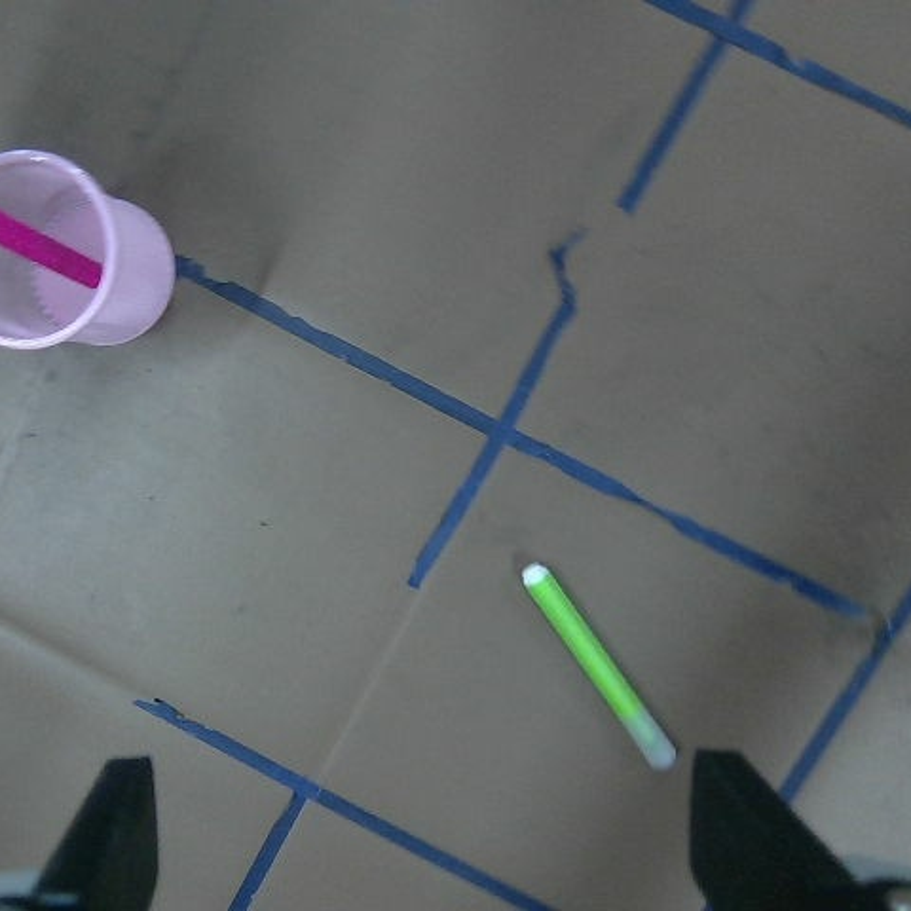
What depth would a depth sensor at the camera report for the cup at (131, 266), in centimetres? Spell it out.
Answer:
Forty-five centimetres
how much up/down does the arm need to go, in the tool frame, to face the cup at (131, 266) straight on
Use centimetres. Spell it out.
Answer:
Thirteen centimetres up
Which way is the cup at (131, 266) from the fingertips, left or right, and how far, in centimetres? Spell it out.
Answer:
Thirteen centimetres left
